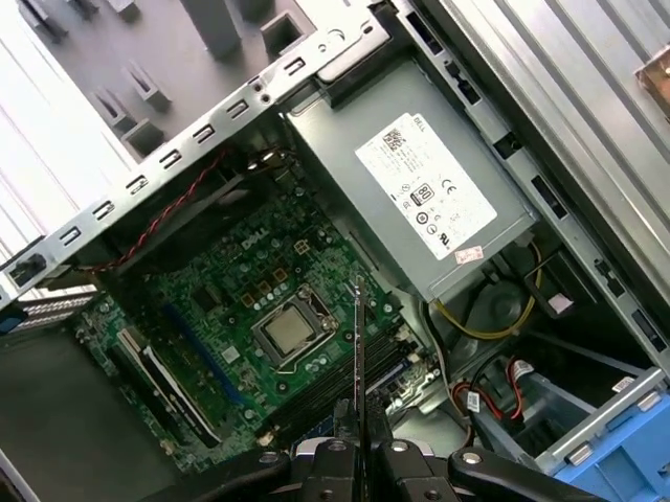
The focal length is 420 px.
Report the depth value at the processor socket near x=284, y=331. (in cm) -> 36.7
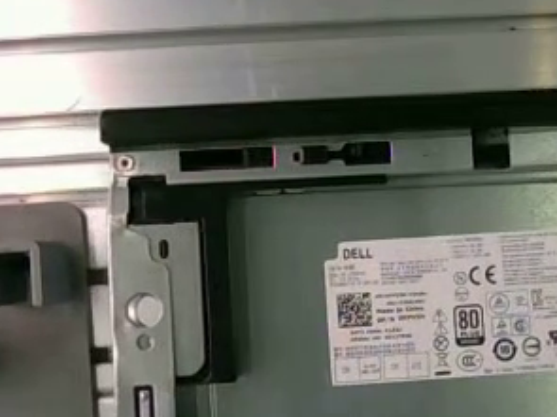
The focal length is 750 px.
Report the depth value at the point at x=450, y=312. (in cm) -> 22.2
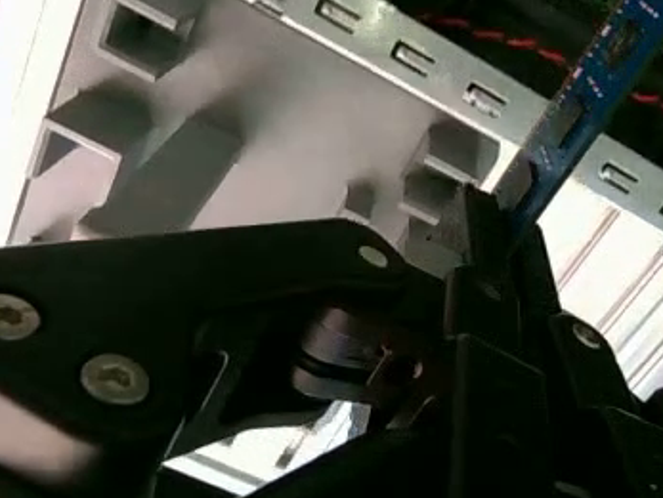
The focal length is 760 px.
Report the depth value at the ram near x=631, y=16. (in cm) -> 14.3
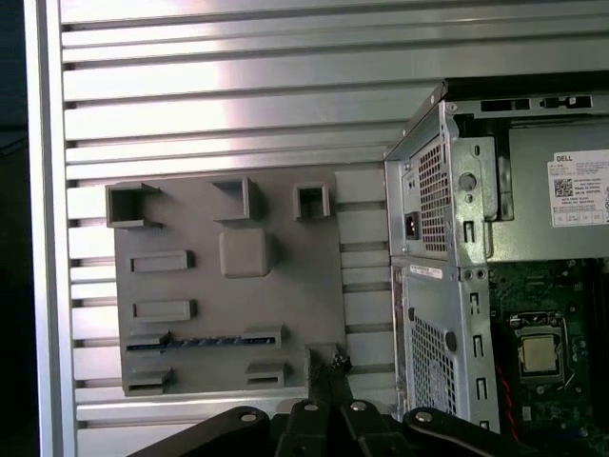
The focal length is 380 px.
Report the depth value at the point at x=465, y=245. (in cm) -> 19.8
